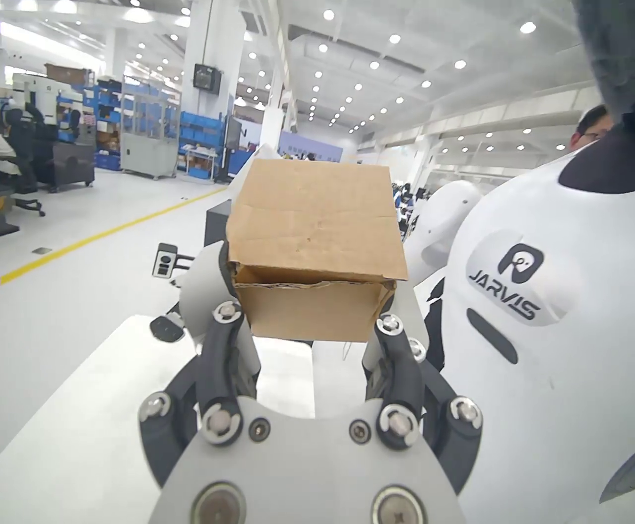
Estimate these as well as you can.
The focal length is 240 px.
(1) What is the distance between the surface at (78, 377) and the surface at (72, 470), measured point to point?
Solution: Around 0.22 metres.
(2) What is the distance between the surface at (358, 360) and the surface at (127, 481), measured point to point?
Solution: Around 1.61 metres.
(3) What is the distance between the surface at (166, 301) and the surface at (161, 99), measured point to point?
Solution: Around 5.66 metres.
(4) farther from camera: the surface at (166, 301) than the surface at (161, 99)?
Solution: No.
